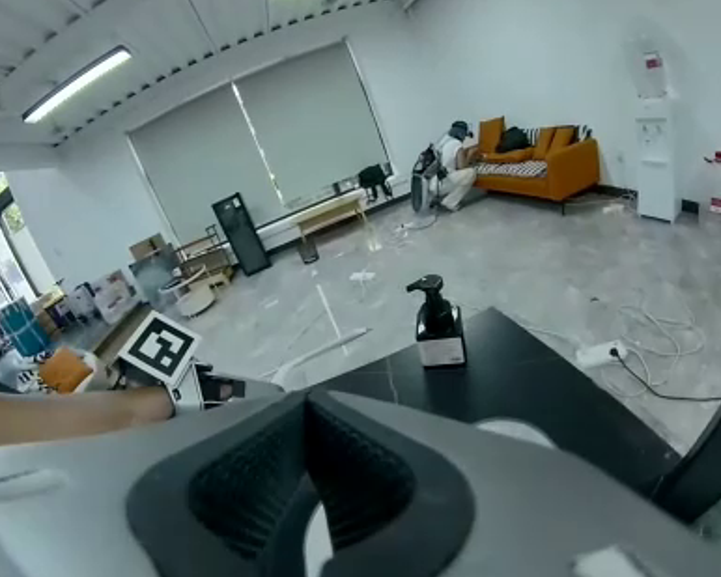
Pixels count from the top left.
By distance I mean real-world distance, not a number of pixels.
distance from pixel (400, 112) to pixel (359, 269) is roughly 2.95 m
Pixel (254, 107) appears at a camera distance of 3.49 m.
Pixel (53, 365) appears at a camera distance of 1.68 m.
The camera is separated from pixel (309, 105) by 3.71 m.
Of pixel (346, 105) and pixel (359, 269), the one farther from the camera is pixel (346, 105).
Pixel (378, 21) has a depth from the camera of 3.33 m.
